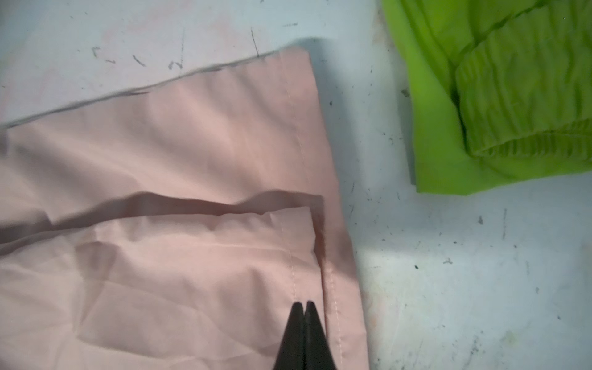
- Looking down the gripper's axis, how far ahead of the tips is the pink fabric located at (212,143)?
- 6.6 cm
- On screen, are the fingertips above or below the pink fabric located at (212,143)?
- below
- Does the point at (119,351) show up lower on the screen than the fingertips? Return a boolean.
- true
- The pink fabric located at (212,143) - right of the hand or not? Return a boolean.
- false
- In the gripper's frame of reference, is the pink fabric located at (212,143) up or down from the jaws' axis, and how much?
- 5.5 cm up
